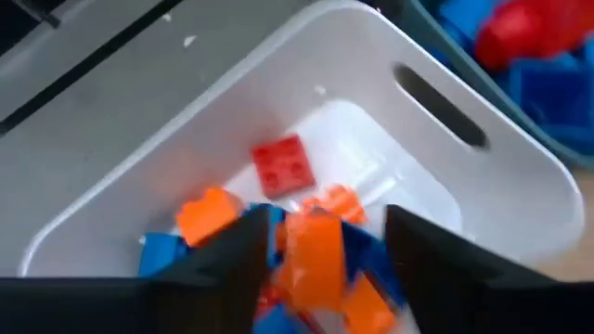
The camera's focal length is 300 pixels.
(1) quick check: the white bin seen at (464, 189) left or right of the tool tip
Answer in a sentence.
Solution: I'm going with right.
(2) Before approaching the orange block seen at (316, 260), how far must I move horizontally and vertically to be lined up, in m? Answer in a sentence.
Solution: I'd say 0.003 m left and 0.027 m down.
(3) How much further along its pointing direction must the tool tip go to reach the level of the orange block seen at (316, 260), in m? Tell me briefly.
Solution: Roughly 0.013 m ahead of the tips.
